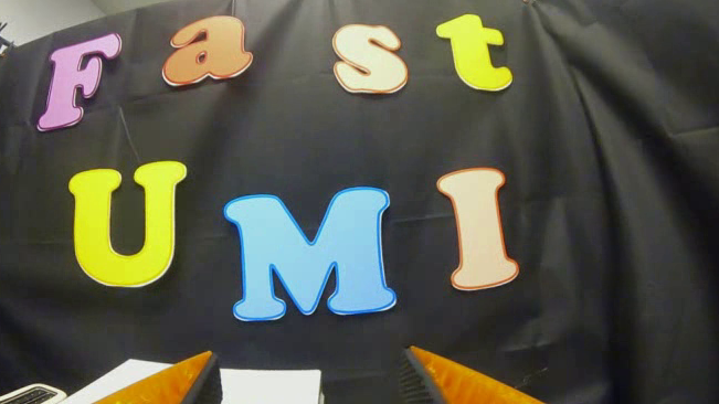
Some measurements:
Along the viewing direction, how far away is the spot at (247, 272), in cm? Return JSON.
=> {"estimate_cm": 67.4}
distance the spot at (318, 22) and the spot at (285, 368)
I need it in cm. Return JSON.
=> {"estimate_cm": 92.1}
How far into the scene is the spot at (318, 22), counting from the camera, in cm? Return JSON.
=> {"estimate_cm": 77.9}
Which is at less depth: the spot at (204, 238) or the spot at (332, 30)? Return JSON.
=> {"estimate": "spot at (204, 238)"}
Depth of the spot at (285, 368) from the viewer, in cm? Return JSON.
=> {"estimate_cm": 65.3}
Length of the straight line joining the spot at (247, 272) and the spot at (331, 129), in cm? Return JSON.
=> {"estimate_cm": 38.1}
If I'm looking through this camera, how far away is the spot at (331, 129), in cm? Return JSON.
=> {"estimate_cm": 73.7}
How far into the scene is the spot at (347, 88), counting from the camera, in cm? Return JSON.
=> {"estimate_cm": 75.2}
